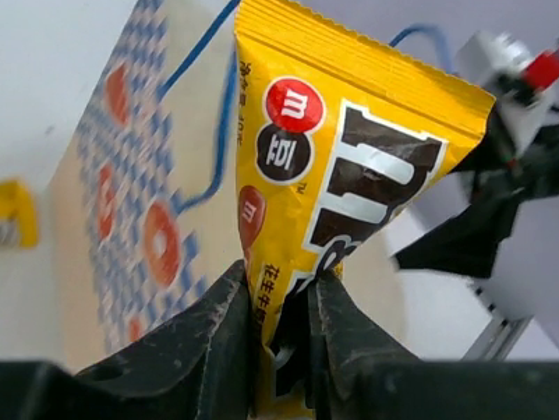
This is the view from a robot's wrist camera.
Is the surface at column 541, row 0 nearer than 900 millimeters to the camera or not? Yes.
Is the surface at column 81, row 127 in excess of 590 millimeters from the lens? No.
How far back is the surface at column 438, row 35 relative to the surface at column 202, row 150, as seen by the camera (millimetres)? 451
